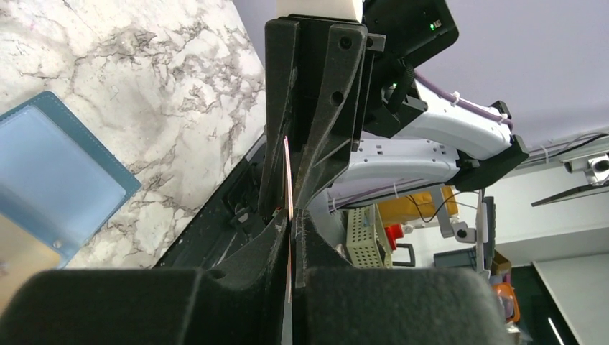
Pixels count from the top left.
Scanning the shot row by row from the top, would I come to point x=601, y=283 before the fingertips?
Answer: No.
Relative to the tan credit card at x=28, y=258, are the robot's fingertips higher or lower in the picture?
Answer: Higher.
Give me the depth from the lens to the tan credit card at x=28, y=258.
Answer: 210 millimeters.
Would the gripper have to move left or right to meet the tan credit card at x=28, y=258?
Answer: Left.
